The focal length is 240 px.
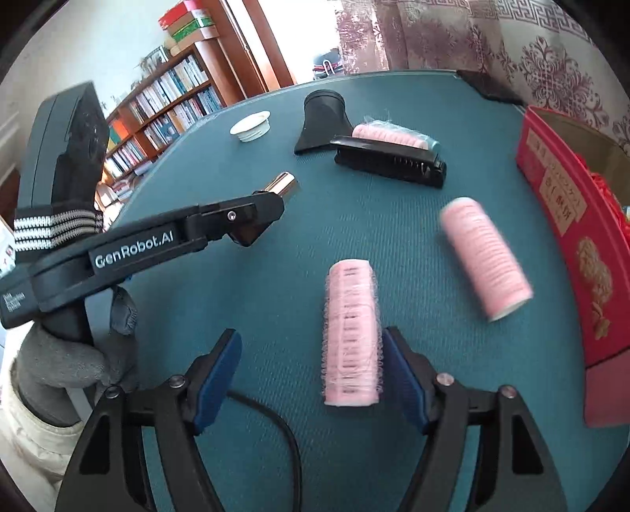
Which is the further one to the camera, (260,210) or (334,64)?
(334,64)

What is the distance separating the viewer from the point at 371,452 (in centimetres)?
8.6

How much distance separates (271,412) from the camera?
4.32 inches

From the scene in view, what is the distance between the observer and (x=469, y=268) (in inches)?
4.33

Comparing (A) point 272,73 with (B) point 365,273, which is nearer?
(B) point 365,273

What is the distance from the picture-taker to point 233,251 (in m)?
0.187

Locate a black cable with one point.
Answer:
(286, 431)

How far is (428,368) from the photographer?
77 mm

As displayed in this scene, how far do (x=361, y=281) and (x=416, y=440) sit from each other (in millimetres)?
83

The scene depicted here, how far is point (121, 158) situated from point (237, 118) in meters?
1.923

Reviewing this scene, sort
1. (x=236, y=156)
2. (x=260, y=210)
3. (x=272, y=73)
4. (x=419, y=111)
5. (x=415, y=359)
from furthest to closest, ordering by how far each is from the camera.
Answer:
(x=272, y=73)
(x=236, y=156)
(x=419, y=111)
(x=260, y=210)
(x=415, y=359)

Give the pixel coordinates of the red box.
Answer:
(567,221)

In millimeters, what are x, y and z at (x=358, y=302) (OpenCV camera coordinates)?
(22, 15, 108)

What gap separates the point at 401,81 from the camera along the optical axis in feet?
1.017

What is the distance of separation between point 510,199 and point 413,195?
0.273 ft

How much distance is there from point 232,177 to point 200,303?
0.543 feet

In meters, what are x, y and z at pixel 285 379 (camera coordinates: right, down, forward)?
(-0.013, 0.059, 0.119)

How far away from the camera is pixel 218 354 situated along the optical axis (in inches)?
3.48

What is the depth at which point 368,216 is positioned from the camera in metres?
0.165
